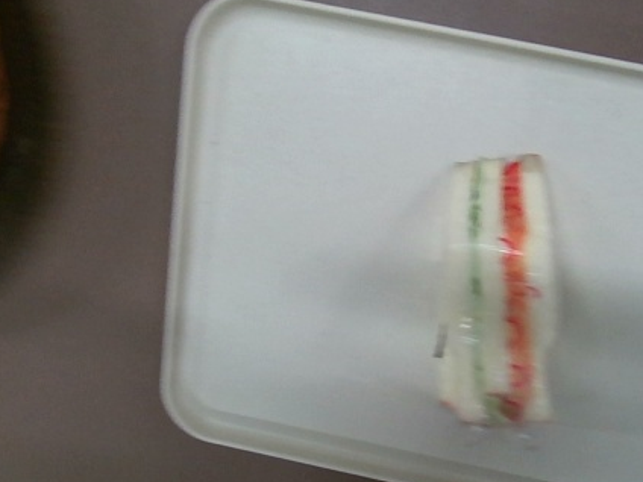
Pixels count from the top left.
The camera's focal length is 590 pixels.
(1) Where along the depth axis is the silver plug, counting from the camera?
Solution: I don't see any silver plug in this image.
(2) Planning a pinch grasp on the sandwich: how wide is it?
Solution: 6.0 centimetres or so.
